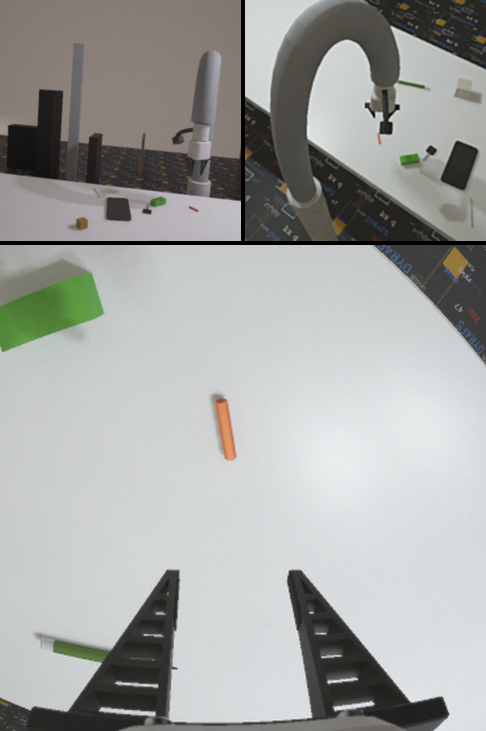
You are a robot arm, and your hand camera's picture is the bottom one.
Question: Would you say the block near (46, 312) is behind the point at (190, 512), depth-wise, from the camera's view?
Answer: no

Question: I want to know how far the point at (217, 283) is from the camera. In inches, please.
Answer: 6.6in

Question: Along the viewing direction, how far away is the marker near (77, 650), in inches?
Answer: 11.9in

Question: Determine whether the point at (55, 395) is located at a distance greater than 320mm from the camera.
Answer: no

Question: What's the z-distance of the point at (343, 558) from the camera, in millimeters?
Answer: 271mm

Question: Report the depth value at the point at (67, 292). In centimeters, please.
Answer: 14.5cm

